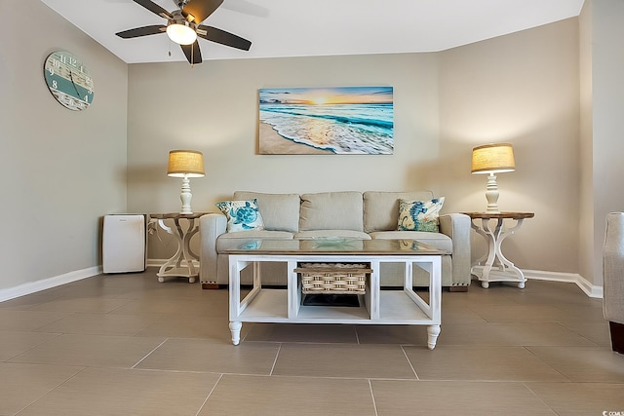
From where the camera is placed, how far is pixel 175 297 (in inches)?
89.1

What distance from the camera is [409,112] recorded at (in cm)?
328

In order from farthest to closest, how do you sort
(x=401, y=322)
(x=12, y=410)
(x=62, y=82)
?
(x=62, y=82), (x=401, y=322), (x=12, y=410)

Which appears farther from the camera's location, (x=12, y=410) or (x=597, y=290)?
(x=597, y=290)

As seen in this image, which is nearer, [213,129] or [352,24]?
[352,24]

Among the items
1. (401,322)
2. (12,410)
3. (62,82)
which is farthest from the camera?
(62,82)

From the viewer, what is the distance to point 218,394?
1.05 metres

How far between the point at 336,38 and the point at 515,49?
1717 millimetres

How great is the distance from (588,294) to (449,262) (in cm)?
101

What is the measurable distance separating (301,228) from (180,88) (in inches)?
84.2

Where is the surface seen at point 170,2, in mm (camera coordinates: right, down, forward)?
(-1141, -1655, 2445)

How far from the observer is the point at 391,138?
10.7 feet

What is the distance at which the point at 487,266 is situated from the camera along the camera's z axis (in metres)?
2.58

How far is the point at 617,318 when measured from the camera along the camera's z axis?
4.38 feet

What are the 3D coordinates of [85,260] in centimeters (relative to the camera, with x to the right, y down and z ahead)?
(-216, 50, 290)

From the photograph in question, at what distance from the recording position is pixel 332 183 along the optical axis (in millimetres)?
3328

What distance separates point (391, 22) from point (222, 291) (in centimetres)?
278

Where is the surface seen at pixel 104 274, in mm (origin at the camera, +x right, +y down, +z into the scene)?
(-2053, 657, 3012)

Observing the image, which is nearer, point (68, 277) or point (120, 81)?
point (68, 277)

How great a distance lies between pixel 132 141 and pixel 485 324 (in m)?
3.79

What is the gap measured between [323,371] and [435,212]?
1.91 m

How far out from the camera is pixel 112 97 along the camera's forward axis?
10.7 ft

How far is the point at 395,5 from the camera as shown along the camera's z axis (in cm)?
252
